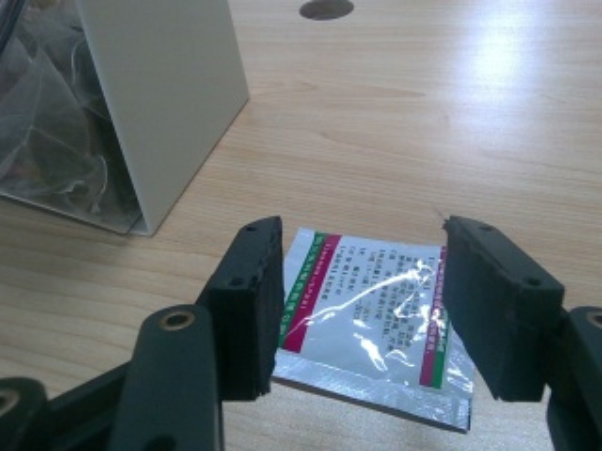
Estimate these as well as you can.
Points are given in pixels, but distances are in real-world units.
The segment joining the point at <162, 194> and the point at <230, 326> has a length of 0.149m.
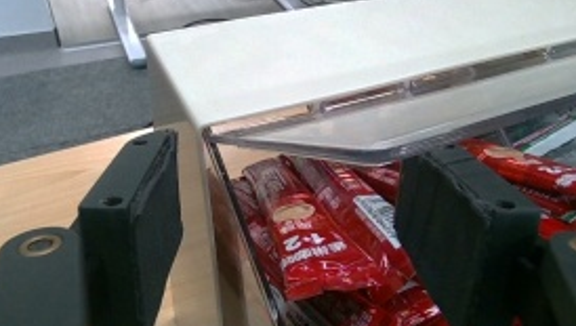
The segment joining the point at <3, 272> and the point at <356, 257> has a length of 0.092m.
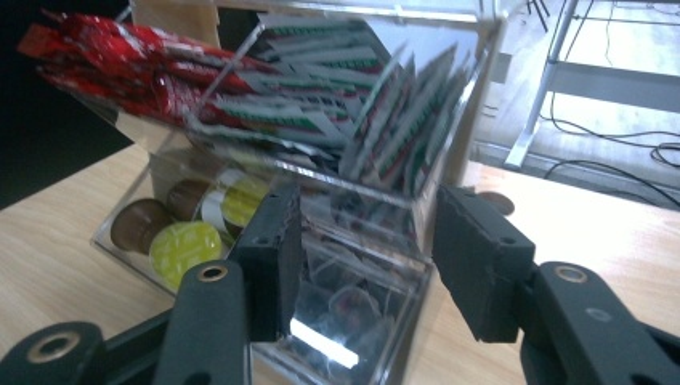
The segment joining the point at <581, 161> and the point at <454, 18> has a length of 1.824m.
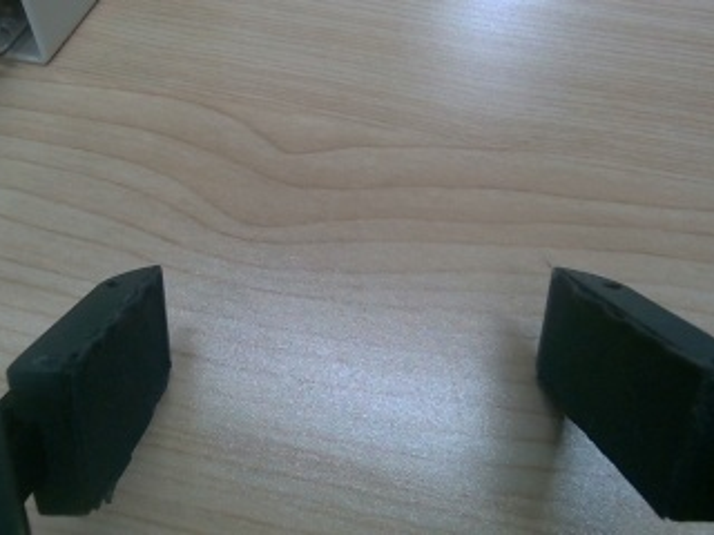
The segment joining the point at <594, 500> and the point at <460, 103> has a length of 0.105m.
